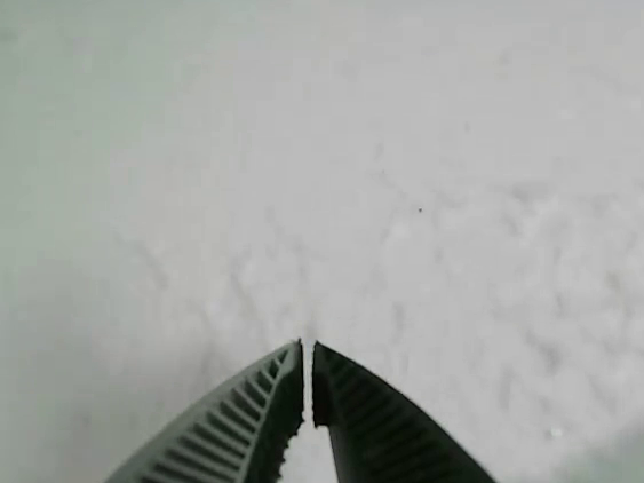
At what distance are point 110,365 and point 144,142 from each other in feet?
0.357

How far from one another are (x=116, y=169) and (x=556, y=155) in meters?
0.191

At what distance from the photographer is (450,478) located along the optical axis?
8.6cm

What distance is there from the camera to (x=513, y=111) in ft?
0.735

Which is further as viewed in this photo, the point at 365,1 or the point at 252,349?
the point at 365,1

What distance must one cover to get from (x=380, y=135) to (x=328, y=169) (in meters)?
0.028

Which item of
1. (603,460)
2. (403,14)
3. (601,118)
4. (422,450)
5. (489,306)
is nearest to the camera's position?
(422,450)

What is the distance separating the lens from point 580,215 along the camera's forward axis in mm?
192

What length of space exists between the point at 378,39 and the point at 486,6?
58 mm

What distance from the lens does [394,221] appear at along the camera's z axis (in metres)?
0.203

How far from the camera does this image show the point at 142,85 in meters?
0.269

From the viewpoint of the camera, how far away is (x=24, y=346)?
0.646 ft

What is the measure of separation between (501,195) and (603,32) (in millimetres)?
107

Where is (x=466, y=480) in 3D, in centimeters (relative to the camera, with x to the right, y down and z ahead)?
(2.4, 4.0, 8.5)

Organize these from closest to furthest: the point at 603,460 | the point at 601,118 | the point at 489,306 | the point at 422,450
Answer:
1. the point at 422,450
2. the point at 603,460
3. the point at 489,306
4. the point at 601,118

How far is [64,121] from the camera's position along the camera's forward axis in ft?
0.860

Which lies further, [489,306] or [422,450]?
[489,306]

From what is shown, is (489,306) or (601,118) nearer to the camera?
(489,306)

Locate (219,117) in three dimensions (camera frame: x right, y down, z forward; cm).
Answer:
(-4.9, -5.9, 24.8)

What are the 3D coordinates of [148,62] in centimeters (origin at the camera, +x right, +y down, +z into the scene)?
(-9.2, -9.5, 27.8)

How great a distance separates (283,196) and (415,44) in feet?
0.352

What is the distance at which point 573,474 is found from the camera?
0.148m

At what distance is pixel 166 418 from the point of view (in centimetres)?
17.4
